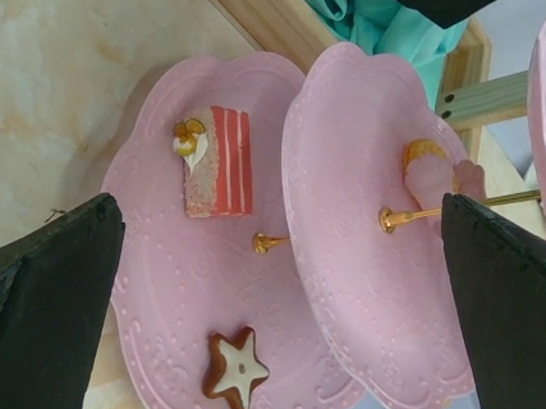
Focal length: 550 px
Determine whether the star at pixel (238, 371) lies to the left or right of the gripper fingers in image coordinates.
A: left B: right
A: left
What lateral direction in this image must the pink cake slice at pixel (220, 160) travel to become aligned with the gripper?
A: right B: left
A: right
